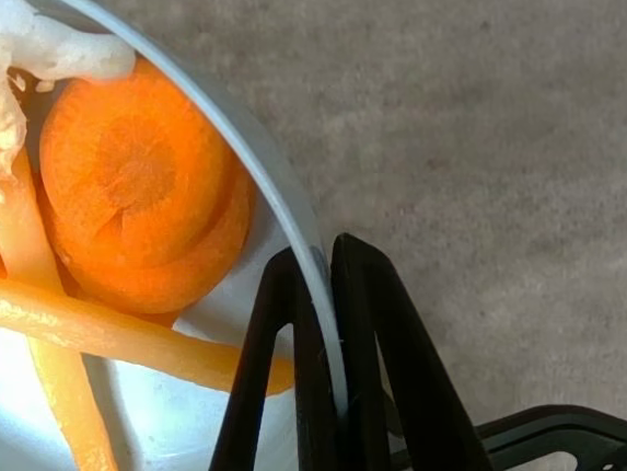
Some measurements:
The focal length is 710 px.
Q1. Tell me how far into the scene the surface at <223, 53> sits, measured from the camera.
A1. Estimated at 661 mm.

Q2. depth of the surface at <472, 104>
A2. The depth is 663 mm.

Q3. What's the depth of the surface at <514, 162> in this frame?
A3. The surface at <514, 162> sits about 674 mm away.

Q4. Between the surface at <564, 356> and the surface at <223, 53>, how far is it?
A4. Approximately 446 mm.

Q5. how far away is the surface at <616, 301> from the camera in this shot
A5. About 701 mm.

Q6. For the log: distance between the surface at <483, 268> and the surface at <616, 301>?
A6. It comes to 134 mm.

Q7. Quick one: depth of the surface at <534, 95>?
A7. The surface at <534, 95> sits about 659 mm away.

Q8. i need the depth for the surface at <564, 356>
A8. I'd estimate 718 mm.

